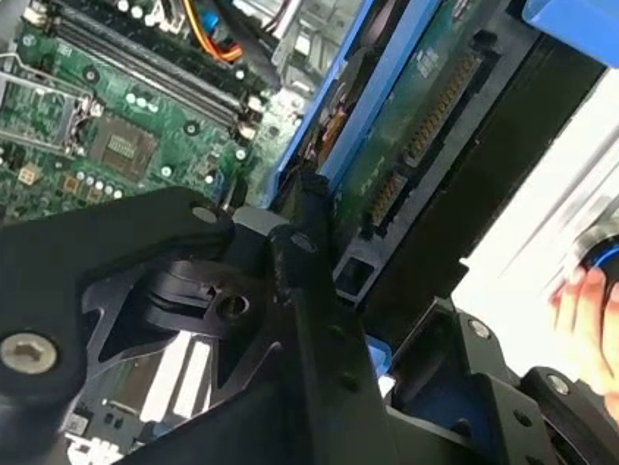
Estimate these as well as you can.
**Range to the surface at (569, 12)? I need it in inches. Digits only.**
3.6

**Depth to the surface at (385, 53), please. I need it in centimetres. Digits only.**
14.6

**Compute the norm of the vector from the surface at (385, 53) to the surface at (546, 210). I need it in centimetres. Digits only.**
35.4

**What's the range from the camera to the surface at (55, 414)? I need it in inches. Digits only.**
2.5

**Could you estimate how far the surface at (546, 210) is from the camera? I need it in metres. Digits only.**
0.456

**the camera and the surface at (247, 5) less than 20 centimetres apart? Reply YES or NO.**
NO

